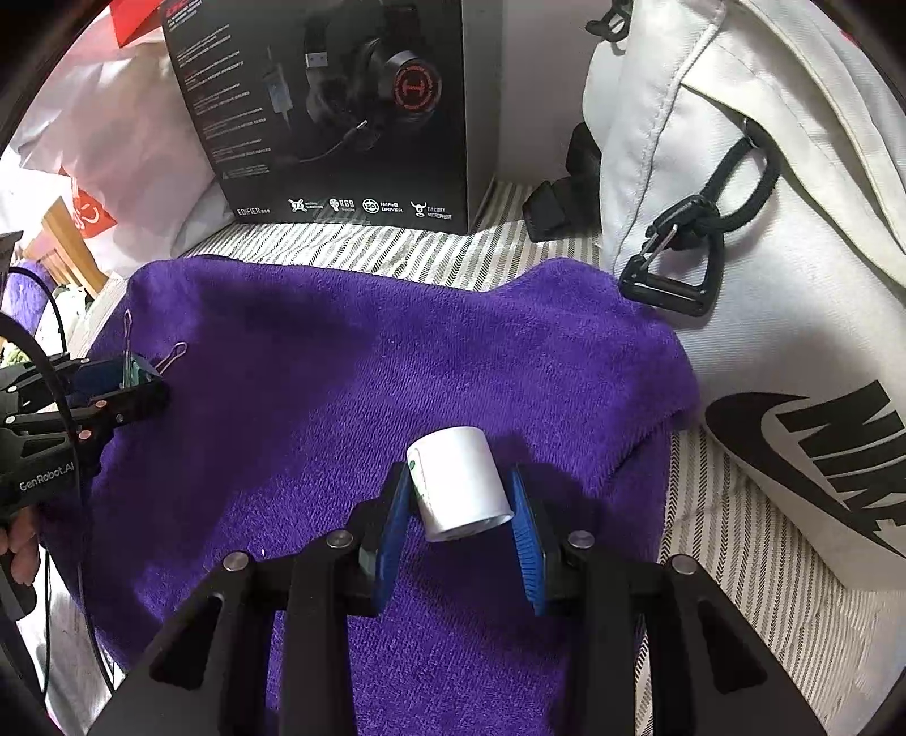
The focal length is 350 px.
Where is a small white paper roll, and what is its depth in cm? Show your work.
Location: (460, 491)
Edges: (417, 497), (496, 468)
Apparent size = sqrt((496 - 417)**2 + (497 - 468)**2) = 84 px
Real size ~ 2.6 cm
Depth = focal length * real size / apparent size = 350 * 2.6 / 84 = 10.8 cm
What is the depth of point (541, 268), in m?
0.142
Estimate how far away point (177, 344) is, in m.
0.169
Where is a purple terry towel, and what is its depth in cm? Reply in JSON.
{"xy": [306, 381], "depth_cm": 15.1}
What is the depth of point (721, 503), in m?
0.120
